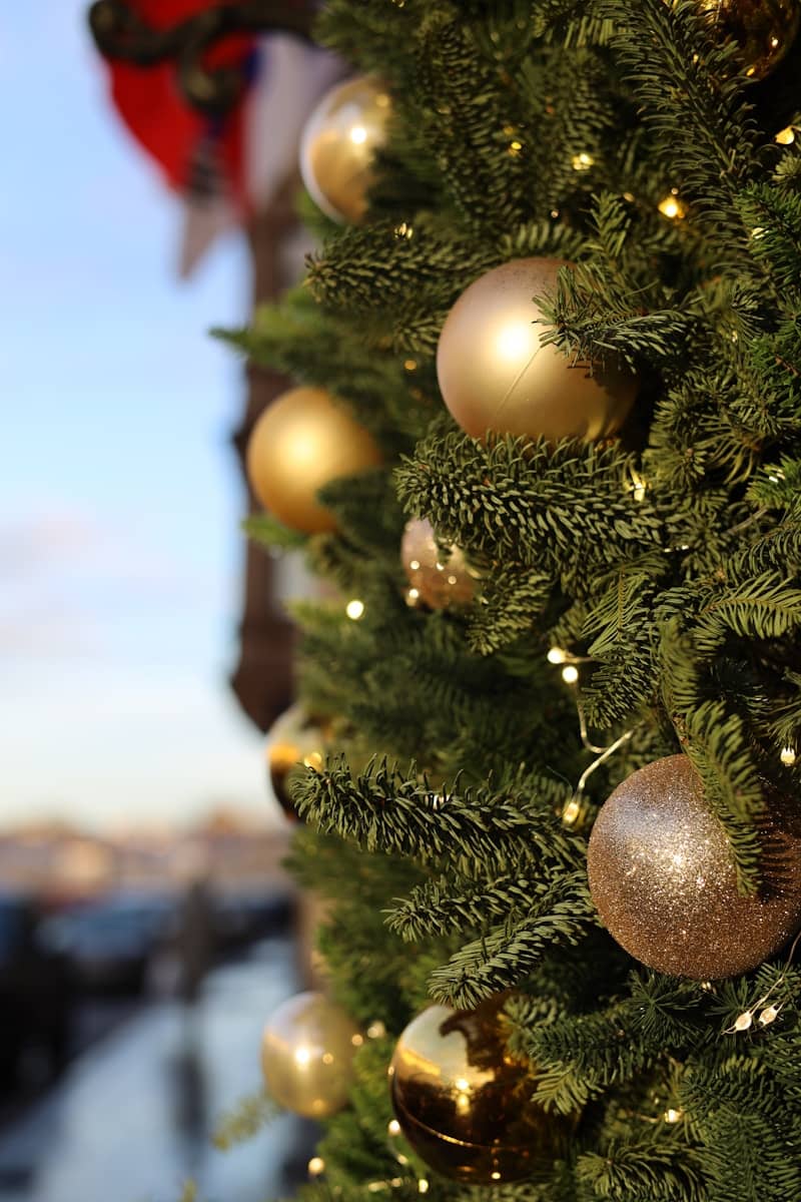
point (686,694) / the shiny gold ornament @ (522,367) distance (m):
0.17
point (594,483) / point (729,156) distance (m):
0.13
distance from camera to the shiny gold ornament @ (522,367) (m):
0.69
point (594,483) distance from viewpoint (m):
0.68
